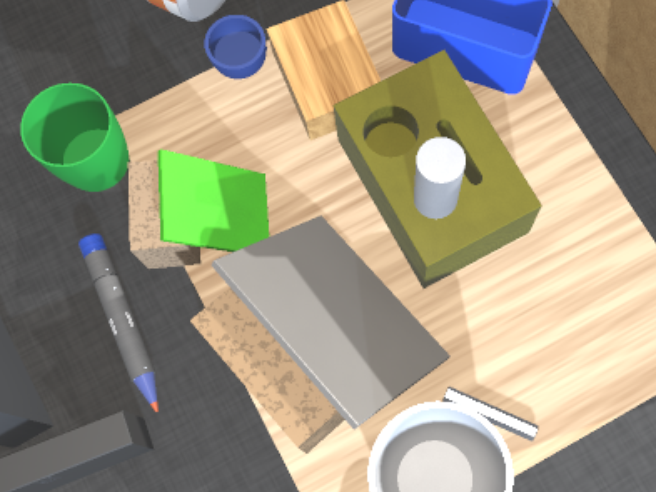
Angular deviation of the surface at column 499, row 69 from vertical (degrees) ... 0 degrees
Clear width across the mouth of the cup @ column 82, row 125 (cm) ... 5 centimeters
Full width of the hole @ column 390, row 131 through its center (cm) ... 3 centimeters
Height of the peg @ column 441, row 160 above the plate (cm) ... 6 centimeters
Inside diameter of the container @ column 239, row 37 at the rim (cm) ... 3 centimeters
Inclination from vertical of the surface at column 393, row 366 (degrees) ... 48 degrees
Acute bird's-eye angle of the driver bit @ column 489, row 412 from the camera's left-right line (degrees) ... 25 degrees
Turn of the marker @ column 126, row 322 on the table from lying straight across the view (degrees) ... 66 degrees
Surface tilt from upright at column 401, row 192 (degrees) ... 90 degrees
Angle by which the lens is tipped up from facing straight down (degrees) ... 17 degrees
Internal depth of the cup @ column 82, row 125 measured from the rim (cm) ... 5 centimeters
